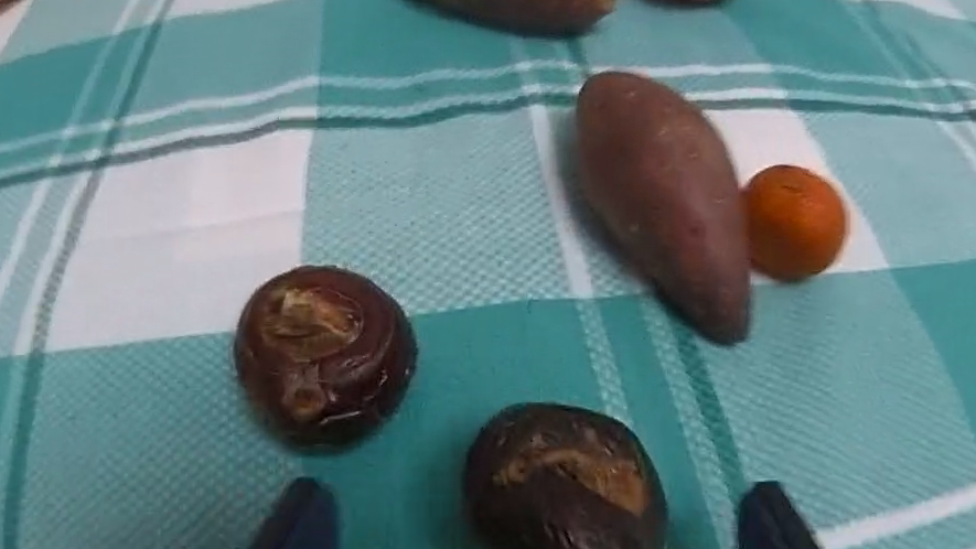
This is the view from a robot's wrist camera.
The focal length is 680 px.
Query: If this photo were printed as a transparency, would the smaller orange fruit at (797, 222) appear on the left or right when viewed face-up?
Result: right
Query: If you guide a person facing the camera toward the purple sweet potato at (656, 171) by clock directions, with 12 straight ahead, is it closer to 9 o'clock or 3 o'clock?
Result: 9 o'clock
